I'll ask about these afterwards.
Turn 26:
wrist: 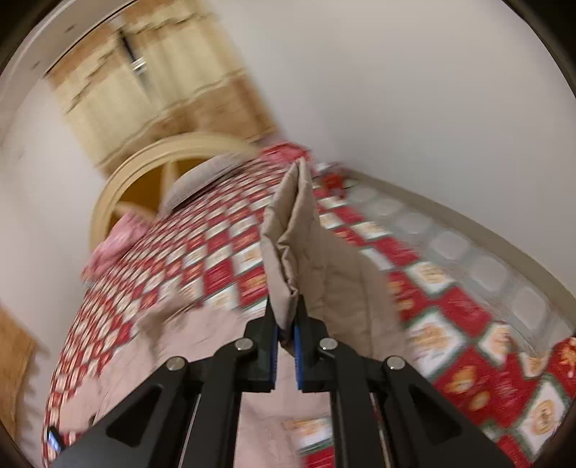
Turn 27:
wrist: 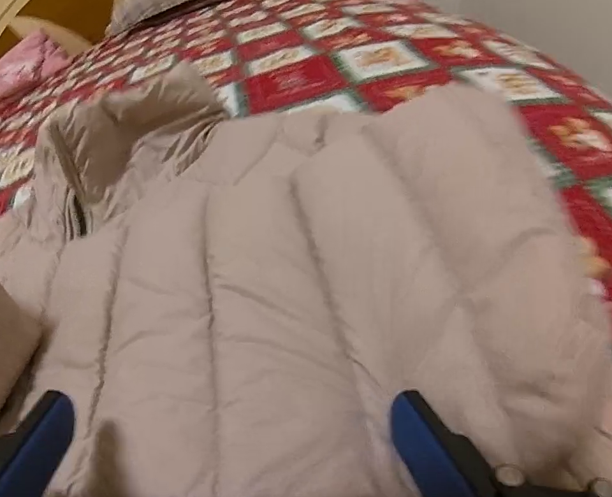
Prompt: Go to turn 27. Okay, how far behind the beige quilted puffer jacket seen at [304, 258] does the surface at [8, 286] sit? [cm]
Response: Close to 4.7 centimetres.

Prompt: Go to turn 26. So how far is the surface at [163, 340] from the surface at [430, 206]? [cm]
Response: Close to 144.6 centimetres.

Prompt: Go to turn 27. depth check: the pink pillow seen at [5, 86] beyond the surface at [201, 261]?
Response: Yes.

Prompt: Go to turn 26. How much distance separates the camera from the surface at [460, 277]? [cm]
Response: The depth is 79.6 centimetres.

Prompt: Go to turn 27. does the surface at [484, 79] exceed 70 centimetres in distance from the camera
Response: No.

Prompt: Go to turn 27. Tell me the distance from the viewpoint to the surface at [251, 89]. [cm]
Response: That's 37.3 centimetres.

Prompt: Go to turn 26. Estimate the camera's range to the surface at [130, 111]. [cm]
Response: Close to 117.6 centimetres.

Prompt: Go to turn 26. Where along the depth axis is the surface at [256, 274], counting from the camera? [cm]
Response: It's about 47.5 centimetres away.

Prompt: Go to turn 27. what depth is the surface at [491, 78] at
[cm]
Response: Roughly 31.1 centimetres from the viewpoint.

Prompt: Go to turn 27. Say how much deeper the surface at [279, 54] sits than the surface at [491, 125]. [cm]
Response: The surface at [279, 54] is 27.7 centimetres farther back.

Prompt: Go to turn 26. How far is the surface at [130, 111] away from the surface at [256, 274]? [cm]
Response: Straight line: 171.0 centimetres.

